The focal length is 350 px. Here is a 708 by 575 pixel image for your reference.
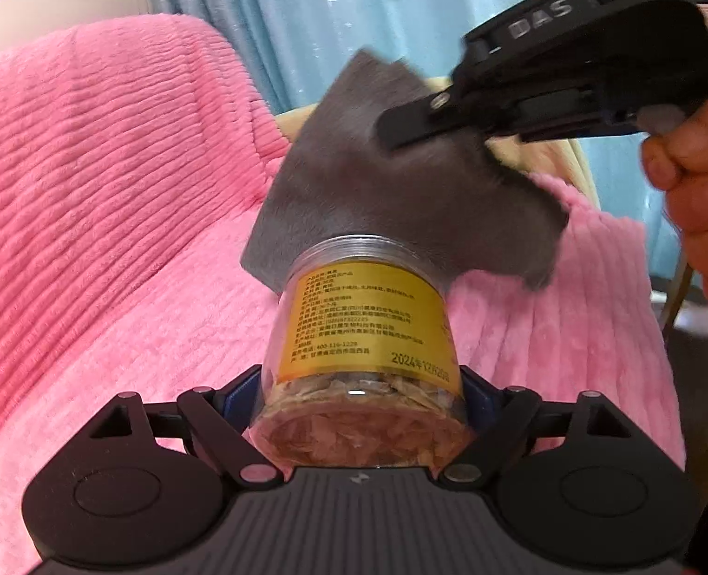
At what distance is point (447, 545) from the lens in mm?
42

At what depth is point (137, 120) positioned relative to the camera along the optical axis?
0.314 meters

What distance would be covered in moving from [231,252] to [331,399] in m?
0.359

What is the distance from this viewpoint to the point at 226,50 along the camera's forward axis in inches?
16.73

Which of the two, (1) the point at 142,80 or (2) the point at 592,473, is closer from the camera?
(2) the point at 592,473

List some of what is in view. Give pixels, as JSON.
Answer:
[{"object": "soft cloth", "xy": [408, 197]}]

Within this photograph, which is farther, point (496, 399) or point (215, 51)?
point (215, 51)

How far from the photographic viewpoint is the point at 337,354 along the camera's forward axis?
0.348 feet

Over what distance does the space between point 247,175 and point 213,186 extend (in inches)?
2.84

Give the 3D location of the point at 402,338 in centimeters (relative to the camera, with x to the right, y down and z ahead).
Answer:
(1.5, 1.7, 11.1)

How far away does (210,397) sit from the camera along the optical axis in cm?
10.1

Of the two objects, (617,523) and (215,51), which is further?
(215,51)

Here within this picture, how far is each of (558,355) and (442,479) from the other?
0.498 feet

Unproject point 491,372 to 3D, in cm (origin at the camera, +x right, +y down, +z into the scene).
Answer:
(7.7, 4.8, 18.2)

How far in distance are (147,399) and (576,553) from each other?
11.47 inches

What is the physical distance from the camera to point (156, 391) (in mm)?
243

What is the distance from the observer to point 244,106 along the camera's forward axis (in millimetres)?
471

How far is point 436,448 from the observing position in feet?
0.318
